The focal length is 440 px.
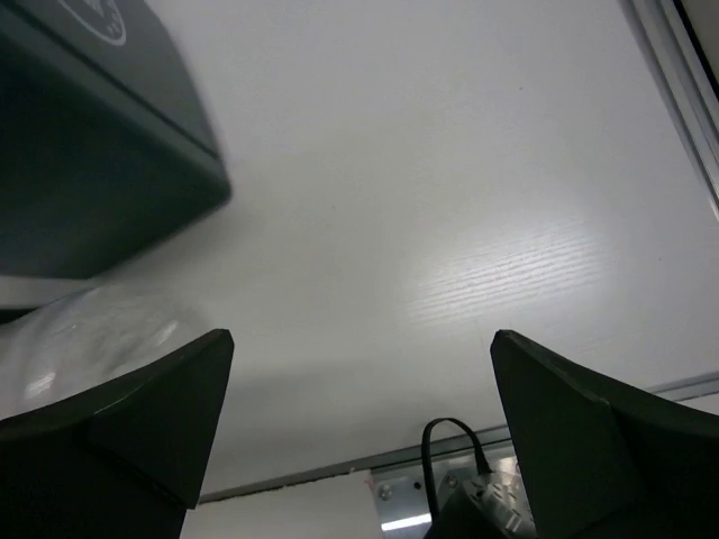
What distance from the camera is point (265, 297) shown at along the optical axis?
0.443 metres

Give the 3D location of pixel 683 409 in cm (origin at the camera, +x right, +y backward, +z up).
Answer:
(5.9, -8.2, -2.5)

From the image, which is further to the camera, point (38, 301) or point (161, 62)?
point (38, 301)

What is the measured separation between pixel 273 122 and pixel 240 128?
38 millimetres

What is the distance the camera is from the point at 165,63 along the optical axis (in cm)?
43.5

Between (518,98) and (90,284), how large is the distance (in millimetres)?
492

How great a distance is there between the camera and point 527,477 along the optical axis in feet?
0.388

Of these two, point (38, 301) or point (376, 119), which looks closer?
point (376, 119)

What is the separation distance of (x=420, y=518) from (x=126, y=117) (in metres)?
0.375

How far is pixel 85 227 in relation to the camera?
38.3 centimetres

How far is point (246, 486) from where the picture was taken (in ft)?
1.391

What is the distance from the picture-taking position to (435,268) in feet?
1.346

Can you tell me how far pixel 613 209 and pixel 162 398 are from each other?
39.4 centimetres

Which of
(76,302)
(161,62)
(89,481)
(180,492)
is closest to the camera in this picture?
(89,481)

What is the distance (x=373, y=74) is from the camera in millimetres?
448

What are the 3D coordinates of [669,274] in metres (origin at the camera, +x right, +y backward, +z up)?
(0.253, -0.367, 0.000)

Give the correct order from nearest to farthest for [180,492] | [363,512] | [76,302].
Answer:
[180,492]
[363,512]
[76,302]

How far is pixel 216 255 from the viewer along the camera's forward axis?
18.17 inches

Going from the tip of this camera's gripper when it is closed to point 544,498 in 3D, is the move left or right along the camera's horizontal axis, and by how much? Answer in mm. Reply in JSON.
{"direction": "right", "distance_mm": 46}

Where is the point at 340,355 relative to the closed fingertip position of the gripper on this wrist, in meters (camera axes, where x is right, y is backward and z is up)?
(-0.022, -0.271, -0.055)

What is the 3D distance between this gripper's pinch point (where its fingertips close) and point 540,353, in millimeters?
58

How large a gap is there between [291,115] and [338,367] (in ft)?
0.868

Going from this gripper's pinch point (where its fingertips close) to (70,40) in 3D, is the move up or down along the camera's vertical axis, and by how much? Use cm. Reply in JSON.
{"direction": "up", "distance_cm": 16.6}

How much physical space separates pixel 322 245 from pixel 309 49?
0.701 ft

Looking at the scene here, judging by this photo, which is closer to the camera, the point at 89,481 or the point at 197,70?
the point at 89,481

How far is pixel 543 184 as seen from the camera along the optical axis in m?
0.398

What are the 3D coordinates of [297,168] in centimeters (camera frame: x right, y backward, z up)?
(-7.2, -45.3, 10.9)
